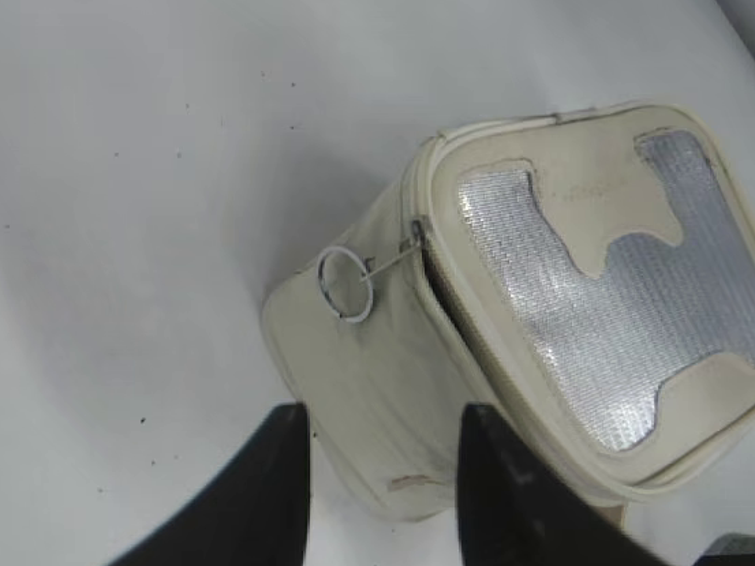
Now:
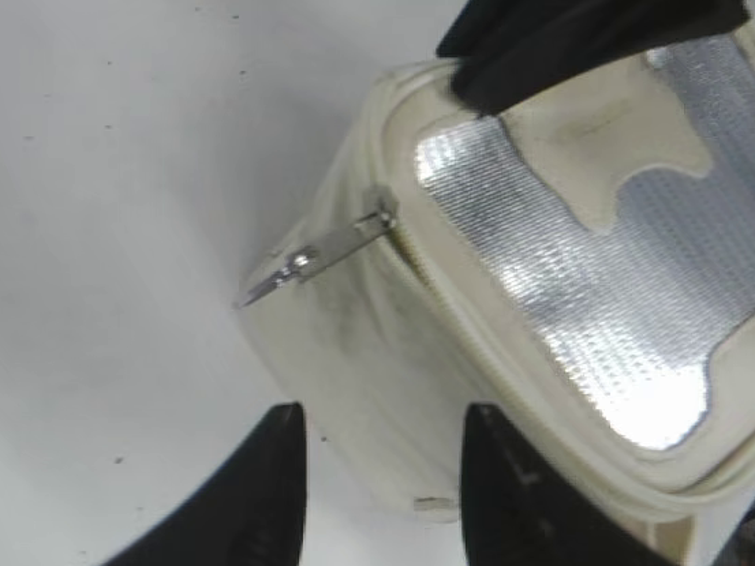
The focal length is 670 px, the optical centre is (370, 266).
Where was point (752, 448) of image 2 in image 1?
[686, 464]
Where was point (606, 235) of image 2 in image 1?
[595, 279]
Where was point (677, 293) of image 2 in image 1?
[643, 334]
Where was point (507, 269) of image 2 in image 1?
[516, 292]
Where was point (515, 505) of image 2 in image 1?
on the gripper
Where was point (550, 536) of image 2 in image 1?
on the gripper
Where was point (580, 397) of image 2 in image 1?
[560, 399]
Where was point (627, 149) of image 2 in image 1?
[617, 215]
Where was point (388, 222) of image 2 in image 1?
[435, 240]
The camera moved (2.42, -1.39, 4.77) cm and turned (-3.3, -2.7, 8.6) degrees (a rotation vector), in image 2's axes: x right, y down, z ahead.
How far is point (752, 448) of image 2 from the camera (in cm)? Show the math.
Same point in image 1: (686, 464)
Lens distortion: small
Without the rotation = (686, 464) rotated by (3.3, 2.7, -8.6) degrees = (745, 375)
Parallax in y = 375 - 448 = -73 px
Pixels from centre = 375 - 266 = 109 px
Depth = (focal length * move down - pixels from centre * move ahead) / parallax = (670 * (-1.39) - 109 * 4.77) / (-73) = (-931.3 - 519.93) / (-73) = -1451.23 / (-73) = 19.9 cm
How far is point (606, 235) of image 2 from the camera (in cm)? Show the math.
Same point in image 1: (595, 279)
Lens distortion: small
Without the rotation = (595, 279) rotated by (3.3, 2.7, -8.6) degrees = (628, 204)
Parallax in y = 204 - 235 = -31 px
Pixels from centre = 204 - 266 = -62 px
Depth = (focal length * move down - pixels from centre * move ahead) / parallax = (670 * (-1.39) - (-62) * 4.77) / (-31) = (-931.3 - (-295.74)) / (-31) = -635.56 / (-31) = 20.5 cm
